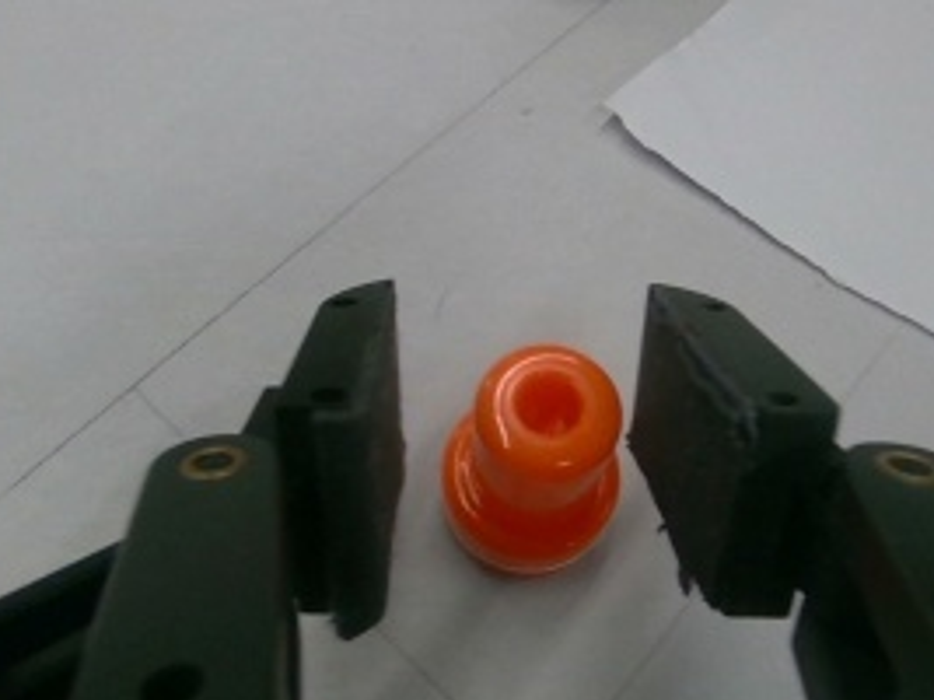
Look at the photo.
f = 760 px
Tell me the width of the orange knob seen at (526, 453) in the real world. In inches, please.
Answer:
0.9 inches
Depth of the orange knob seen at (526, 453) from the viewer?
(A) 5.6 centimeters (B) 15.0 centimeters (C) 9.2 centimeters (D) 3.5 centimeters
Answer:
C
